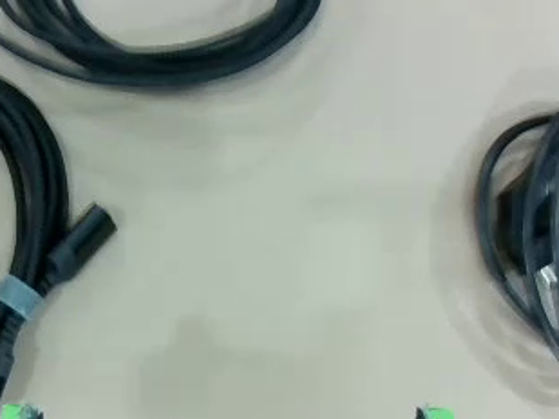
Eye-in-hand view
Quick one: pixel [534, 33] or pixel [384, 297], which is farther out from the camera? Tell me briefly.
Pixel [534, 33] is further.
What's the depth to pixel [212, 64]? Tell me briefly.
Maybe 27.9 cm.
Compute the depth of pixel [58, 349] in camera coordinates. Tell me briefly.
25.1 cm.
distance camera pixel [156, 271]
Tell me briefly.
The camera is 26.8 cm from pixel [156, 271].
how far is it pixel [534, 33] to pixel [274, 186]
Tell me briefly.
Best guess: 18.3 cm.
